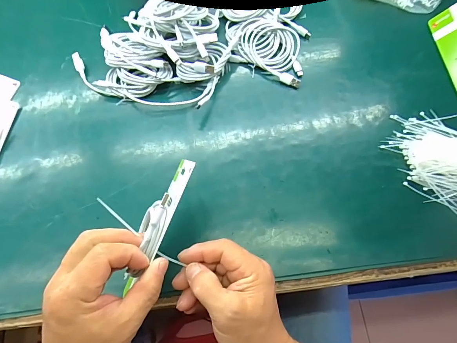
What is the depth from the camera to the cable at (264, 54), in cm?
47.4
